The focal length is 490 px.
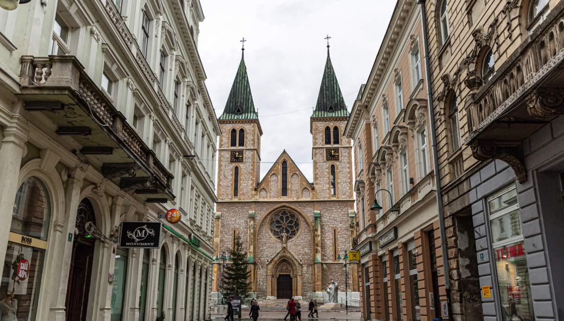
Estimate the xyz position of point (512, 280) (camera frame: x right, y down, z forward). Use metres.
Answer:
(4.82, 2.51, 10.20)

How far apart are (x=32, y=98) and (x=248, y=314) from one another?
37673mm

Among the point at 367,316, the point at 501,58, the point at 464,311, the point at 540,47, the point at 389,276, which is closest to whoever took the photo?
the point at 540,47

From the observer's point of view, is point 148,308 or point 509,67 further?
point 148,308

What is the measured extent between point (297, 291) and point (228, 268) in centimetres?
886

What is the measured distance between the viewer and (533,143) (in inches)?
356

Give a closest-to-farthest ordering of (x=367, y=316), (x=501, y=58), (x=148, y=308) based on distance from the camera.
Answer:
(x=501, y=58) < (x=148, y=308) < (x=367, y=316)

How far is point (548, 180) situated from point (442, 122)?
549 cm

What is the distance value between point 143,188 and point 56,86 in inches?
262

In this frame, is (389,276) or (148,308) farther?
(389,276)

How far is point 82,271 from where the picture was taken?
12.9 m

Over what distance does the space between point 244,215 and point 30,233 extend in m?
49.6

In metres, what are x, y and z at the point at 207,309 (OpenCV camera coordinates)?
(-4.96, 9.97, 32.66)

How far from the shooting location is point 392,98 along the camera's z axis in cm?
2064

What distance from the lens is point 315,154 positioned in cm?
6197

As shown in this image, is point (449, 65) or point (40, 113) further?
point (449, 65)

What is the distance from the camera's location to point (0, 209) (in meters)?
8.34

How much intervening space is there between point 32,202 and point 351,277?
48.6 m

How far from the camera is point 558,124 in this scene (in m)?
8.23

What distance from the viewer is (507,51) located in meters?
10.0

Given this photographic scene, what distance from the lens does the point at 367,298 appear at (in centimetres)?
2581

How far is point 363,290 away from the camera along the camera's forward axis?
26.9 m

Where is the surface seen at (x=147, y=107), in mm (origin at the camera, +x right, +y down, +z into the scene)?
(-4539, -1786, 16422)
